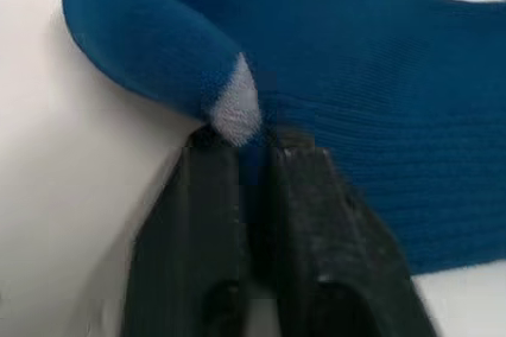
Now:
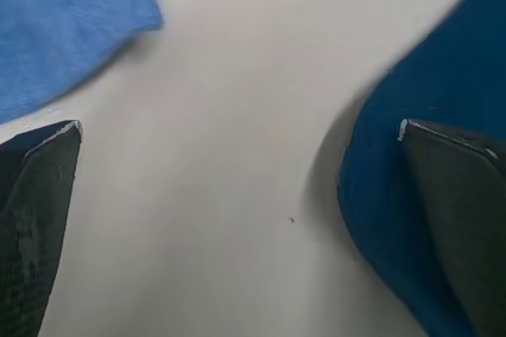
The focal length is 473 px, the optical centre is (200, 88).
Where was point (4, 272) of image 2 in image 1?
on the gripper
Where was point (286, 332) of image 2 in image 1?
out of view
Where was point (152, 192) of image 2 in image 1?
out of view
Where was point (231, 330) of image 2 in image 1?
out of view
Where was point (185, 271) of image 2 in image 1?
out of view
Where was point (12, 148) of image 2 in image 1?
on the gripper
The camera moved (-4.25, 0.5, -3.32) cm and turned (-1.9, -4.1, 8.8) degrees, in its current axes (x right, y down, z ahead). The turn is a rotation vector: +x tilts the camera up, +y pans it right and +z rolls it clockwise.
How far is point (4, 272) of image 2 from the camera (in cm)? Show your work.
Match in image 1: it moves with the camera, so can't triangulate
Depth ≈ 6.2 cm
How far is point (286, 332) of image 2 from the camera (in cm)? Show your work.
Match in image 1: out of view, so can't triangulate
Depth ≈ 9.8 cm
